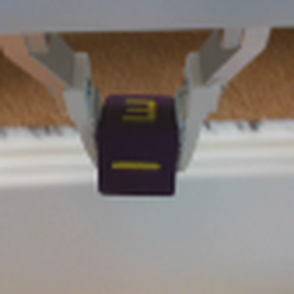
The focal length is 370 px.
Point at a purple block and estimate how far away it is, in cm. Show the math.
Location: (138, 141)
Edges: (99, 145), (176, 145)
Size in the image = 176 - 99 = 77 px
True size ~ 3.3 cm
Distance from the camera = focal length * true size / size in the image = 370 * 3.3 / 77 = 15.9 cm
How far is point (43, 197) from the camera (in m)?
0.237
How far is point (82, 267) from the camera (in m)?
0.233
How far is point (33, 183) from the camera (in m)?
0.239
